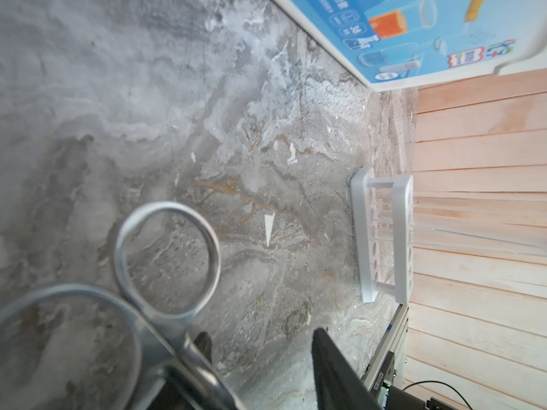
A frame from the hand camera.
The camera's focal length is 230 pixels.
- camera depth of the blue label @ column 412, row 39: 14.3 cm.
- point column 467, row 354 z distance from camera: 57.3 cm.
- measured depth of point column 383, row 386: 38.3 cm.
- point column 369, row 148 z distance from camera: 28.5 cm.
- deeper object, point column 136, row 203 vs point column 255, row 293: Point column 255, row 293.
